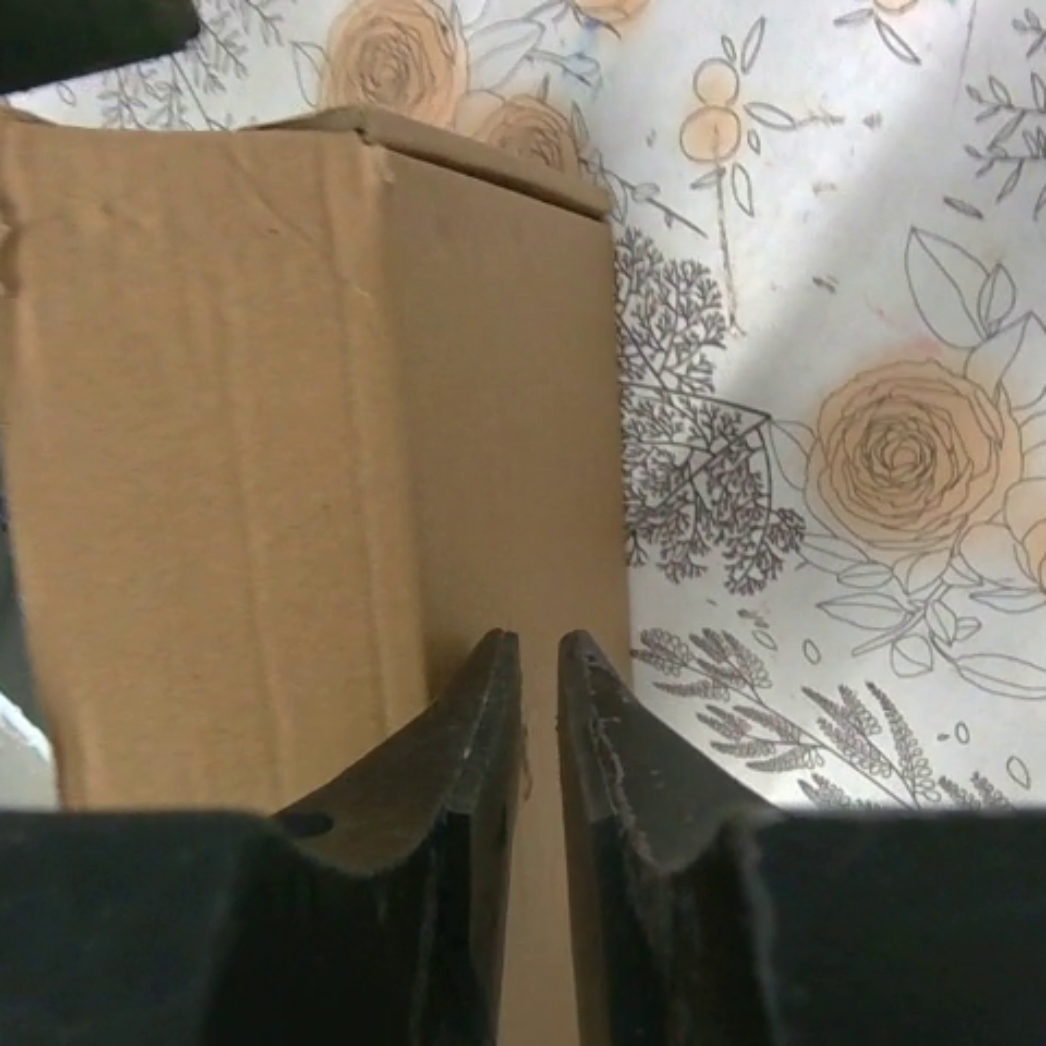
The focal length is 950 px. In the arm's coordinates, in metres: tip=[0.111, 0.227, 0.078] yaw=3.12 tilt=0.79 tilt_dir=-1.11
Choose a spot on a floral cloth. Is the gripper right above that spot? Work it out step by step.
Floral cloth: pixel (1038, 238)
Spot straight below the gripper: (679, 557)
Offset right in the image ~ 0.068 m
Offset up in the image ~ 0.066 m
Image right, in the arm's axes = (cos(yaw), sin(yaw)) = (cos(3.12), sin(3.12)) = (-1.000, 0.022)
Image up, in the arm's axes = (-sin(yaw), cos(yaw)) = (-0.022, -1.000)
Move = offset right * image right + offset up * image up = 0.068 * (-1.000, 0.022) + 0.066 * (-0.022, -1.000) = (-0.069, -0.065) m
Goal = tip + move = (0.111, 0.227) + (-0.069, -0.065) = (0.042, 0.162) m
Length of the move = sqrt((-0.069)**2 + (-0.065)**2) = 0.095 m
Lined up (within 0.02 m)? 0.095 >= 0.02, so no
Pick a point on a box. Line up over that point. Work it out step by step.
Box: pixel (299, 325)
Spot straight below the gripper: (679, 557)
Offset right in the image ~ -0.022 m
Offset up in the image ~ 0.050 m
Image right, in the arm's axes = (cos(yaw), sin(yaw)) = (cos(3.12), sin(3.12)) = (-1.000, 0.022)
Image up, in the arm's axes = (-sin(yaw), cos(yaw)) = (-0.022, -1.000)
Move = offset right * image right + offset up * image up = -0.022 * (-1.000, 0.022) + 0.050 * (-0.022, -1.000) = (0.021, -0.050) m
Goal = tip + move = (0.111, 0.227) + (0.021, -0.050) = (0.132, 0.177) m
Length of the move = sqrt(0.021**2 + (-0.050)**2) = 0.054 m
Lined up already (within 0.02 m)? 0.054 >= 0.02, so no
